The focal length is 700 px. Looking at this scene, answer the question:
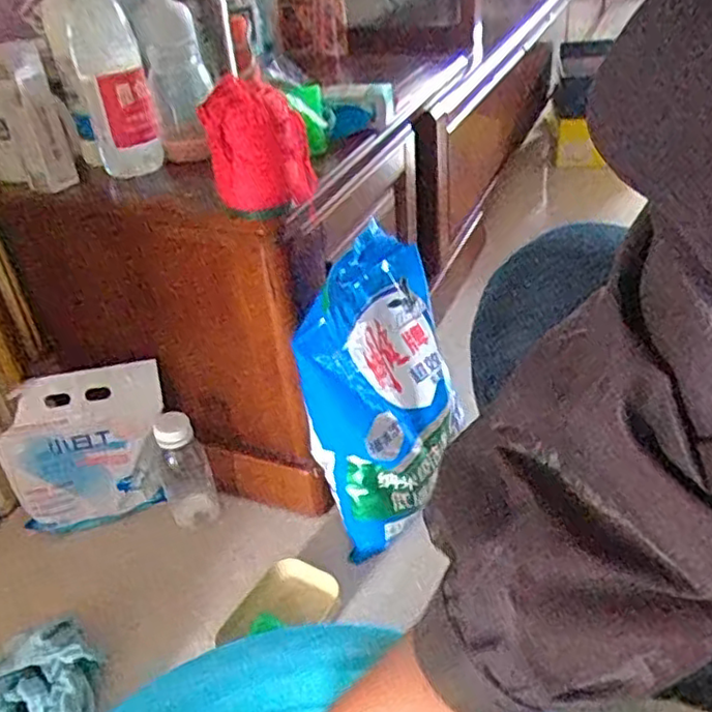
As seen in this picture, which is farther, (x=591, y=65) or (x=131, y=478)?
(x=591, y=65)

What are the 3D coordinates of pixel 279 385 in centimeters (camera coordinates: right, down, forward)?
(-8.6, 3.3, 78.3)

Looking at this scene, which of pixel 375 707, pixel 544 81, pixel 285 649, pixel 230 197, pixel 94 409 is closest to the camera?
pixel 375 707

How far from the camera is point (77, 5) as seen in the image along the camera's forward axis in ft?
2.04

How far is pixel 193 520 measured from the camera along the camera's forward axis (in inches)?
33.01

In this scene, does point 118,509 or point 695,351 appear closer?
point 695,351

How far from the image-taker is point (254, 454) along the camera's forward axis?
2.702 feet

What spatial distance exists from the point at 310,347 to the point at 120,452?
1.026ft

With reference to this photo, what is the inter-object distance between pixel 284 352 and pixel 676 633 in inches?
19.90

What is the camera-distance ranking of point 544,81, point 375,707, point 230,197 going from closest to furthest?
point 375,707 < point 230,197 < point 544,81

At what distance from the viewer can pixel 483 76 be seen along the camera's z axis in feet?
4.03

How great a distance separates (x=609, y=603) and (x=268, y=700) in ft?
0.97

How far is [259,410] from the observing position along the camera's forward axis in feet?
2.66

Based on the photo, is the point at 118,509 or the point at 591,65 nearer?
the point at 118,509

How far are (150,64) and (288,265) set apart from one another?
260 millimetres

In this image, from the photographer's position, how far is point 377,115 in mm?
799

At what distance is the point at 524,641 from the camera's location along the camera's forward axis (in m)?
0.32

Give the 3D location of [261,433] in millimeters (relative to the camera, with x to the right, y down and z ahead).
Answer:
(-112, 91, 822)

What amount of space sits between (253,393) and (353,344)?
0.525 feet

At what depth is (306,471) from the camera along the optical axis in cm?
80.1

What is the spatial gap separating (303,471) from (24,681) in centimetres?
33.8

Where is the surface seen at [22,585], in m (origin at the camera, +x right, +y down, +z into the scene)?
(-0.383, 0.263, 0.798)

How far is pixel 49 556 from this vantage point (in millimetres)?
832
